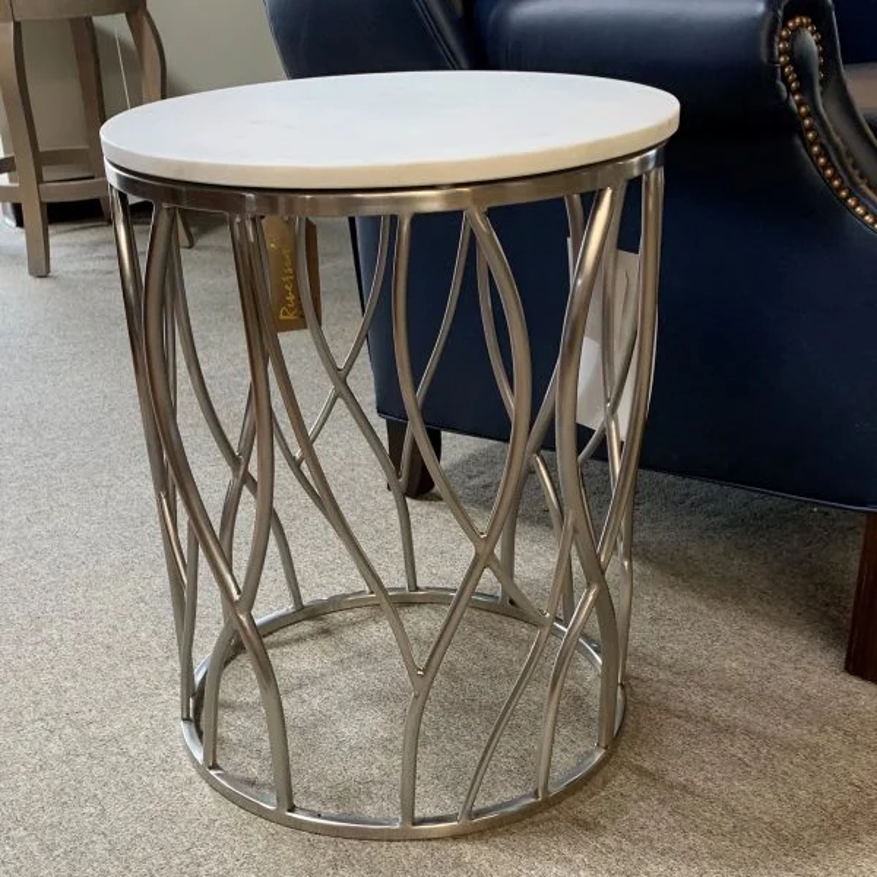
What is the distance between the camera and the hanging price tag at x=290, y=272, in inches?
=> around 76.2 inches
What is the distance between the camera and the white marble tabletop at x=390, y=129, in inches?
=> around 65.7 inches
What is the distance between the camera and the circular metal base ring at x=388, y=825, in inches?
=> around 72.8 inches
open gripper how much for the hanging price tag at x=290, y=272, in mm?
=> around 50 millimetres
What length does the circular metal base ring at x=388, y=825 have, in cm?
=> around 41.5 centimetres
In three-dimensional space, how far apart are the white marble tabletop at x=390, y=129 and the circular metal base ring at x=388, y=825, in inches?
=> around 25.9 inches
